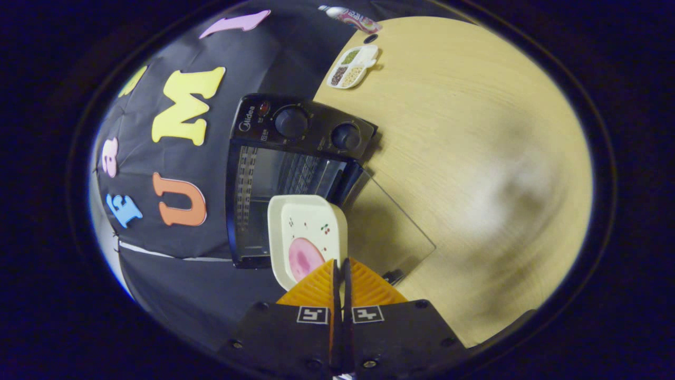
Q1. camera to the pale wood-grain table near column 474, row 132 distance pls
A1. 5.2 inches

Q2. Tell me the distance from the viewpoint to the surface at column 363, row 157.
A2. 11.0 inches

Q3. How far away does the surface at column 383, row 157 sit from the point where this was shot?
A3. 9.7 inches

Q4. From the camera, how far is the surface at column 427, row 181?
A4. 7.4 inches

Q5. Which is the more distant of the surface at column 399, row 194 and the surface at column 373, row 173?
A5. the surface at column 373, row 173

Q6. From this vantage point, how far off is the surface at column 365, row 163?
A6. 10.9 inches

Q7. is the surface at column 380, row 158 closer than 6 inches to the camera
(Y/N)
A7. N

